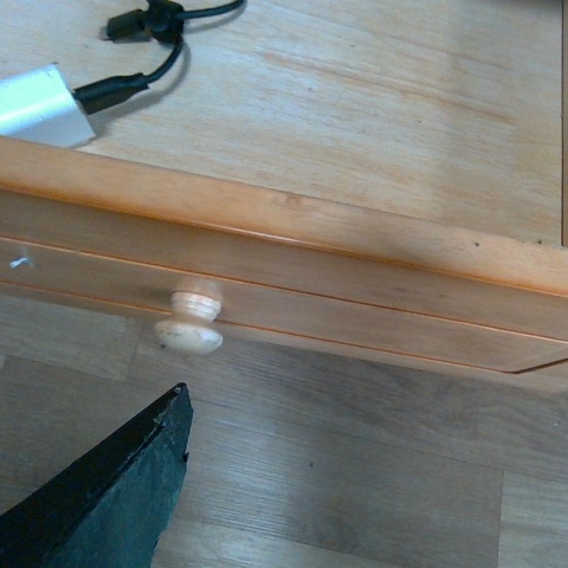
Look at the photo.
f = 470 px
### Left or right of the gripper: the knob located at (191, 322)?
Left.

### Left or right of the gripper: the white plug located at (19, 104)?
Left.

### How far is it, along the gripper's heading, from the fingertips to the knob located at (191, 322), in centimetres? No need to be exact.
6 cm.

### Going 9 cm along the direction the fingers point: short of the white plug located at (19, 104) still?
Yes.

